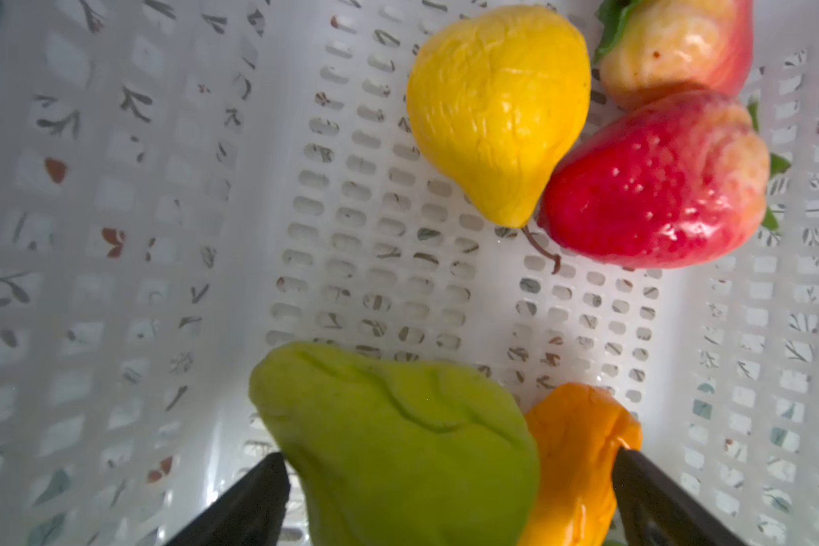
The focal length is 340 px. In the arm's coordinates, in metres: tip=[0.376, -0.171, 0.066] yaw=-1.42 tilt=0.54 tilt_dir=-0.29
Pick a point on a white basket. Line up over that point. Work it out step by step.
White basket: pixel (177, 240)
Spot straight below the gripper: (421, 413)
Error right in the image ≈ -0.076 m
Error up in the image ≈ 0.062 m
Image right, in the arm's axes = (cos(yaw), sin(yaw)) = (cos(-1.42), sin(-1.42)) = (0.150, -0.989)
Image up, in the arm's axes = (-sin(yaw), cos(yaw)) = (0.989, 0.150)
Move = error right × image right + error up × image up = -0.076 × (0.150, -0.989) + 0.062 × (0.989, 0.150) = (0.050, 0.084) m
New position = tip + move = (0.376, -0.171) + (0.050, 0.084) = (0.426, -0.087) m
Distance to move = √(0.050² + 0.084²) = 0.098 m
Lined up before moving (within 0.02 m)? 0.098 ≥ 0.02, so no
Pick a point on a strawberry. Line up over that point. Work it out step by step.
Strawberry: pixel (655, 197)
Spot straight below the gripper: (421, 413)
Error right in the image ≈ 0.072 m
Error up in the image ≈ 0.077 m
Image right, in the arm's axes = (cos(yaw), sin(yaw)) = (cos(-1.42), sin(-1.42)) = (0.150, -0.989)
Image up, in the arm's axes = (-sin(yaw), cos(yaw)) = (0.989, 0.150)
Move = error right × image right + error up × image up = 0.072 × (0.150, -0.989) + 0.077 × (0.989, 0.150) = (0.087, -0.060) m
New position = tip + move = (0.376, -0.171) + (0.087, -0.060) = (0.463, -0.231) m
Distance to move = √(0.087² + (-0.060)²) = 0.106 m
Lined up before moving (within 0.02 m)? 0.106 ≥ 0.02, so no
